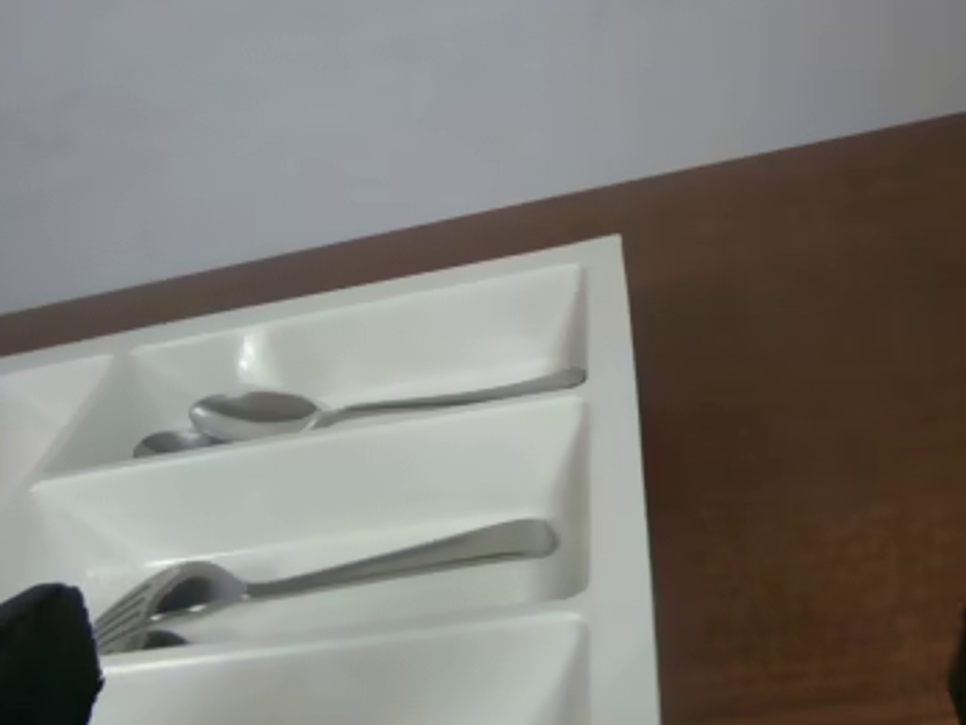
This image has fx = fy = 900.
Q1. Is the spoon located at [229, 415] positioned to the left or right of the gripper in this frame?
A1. Left

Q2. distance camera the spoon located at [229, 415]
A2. 0.455 metres

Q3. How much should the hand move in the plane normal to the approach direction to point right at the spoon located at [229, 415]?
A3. 0.146 metres left, 0.171 metres down

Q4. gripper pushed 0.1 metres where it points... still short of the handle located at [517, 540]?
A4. Yes

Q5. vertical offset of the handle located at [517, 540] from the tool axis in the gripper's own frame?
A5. 0.162 metres down

